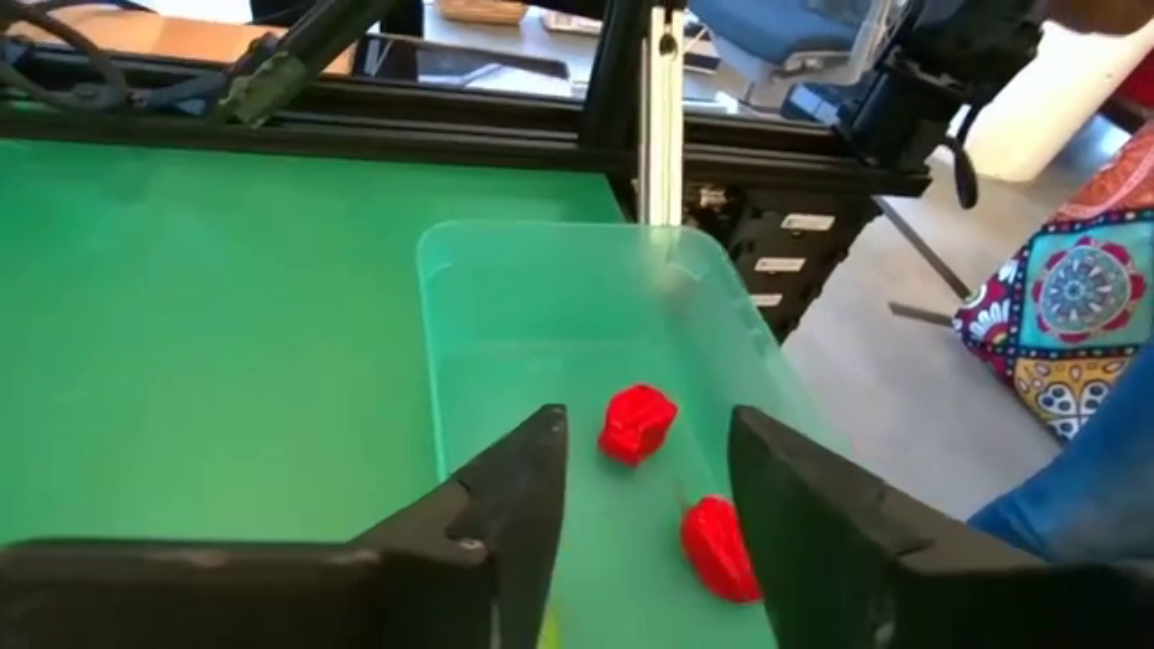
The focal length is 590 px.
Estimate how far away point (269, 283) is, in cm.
27.3
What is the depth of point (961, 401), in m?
1.401
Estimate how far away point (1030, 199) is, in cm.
220.2
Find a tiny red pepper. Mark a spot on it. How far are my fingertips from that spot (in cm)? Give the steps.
Where the fingertips would meet: pixel (636, 432), depth ≈ 11.0 cm
Tiny red pepper: pixel (711, 539), depth ≈ 21.3 cm
Forward = object depth − fingertip depth = 21.3 − 11.0 = 10.3 cm
Right of the fingertips ≈ 3.7 cm
Down from the fingertips ≈ 5.8 cm
Total distance = √(forward² + right² + down²) = √(10.3² + 3.7² + 5.8²) = 12.4 cm
